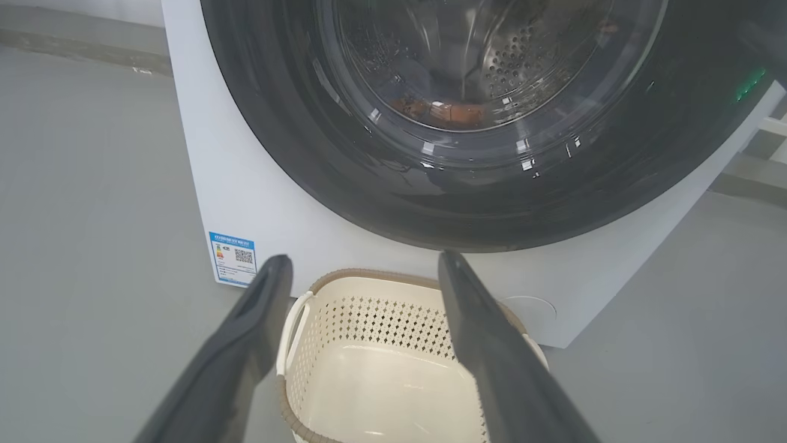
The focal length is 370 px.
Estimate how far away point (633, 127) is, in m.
0.323
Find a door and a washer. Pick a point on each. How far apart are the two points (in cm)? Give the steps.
Door: pixel (271, 86), depth ≈ 33.8 cm
Washer: pixel (255, 182), depth ≈ 43.5 cm
Gap across the image ≈ 9.7 cm
Depth gap = 43.5 − 33.8 = 9.7 cm
Straight-line distance = √(gap across the image² + depth gap²) = √(9.7² + 9.7²) = 13.7 cm
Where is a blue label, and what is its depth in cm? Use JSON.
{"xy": [233, 257], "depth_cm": 52.3}
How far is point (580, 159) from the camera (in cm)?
35.5
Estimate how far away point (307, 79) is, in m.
0.350
